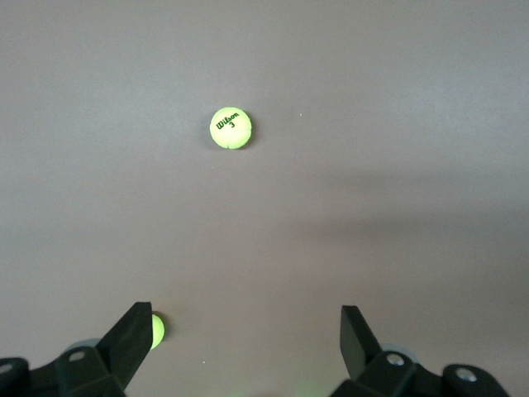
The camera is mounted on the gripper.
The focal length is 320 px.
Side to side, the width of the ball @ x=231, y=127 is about 7.0 centimeters.
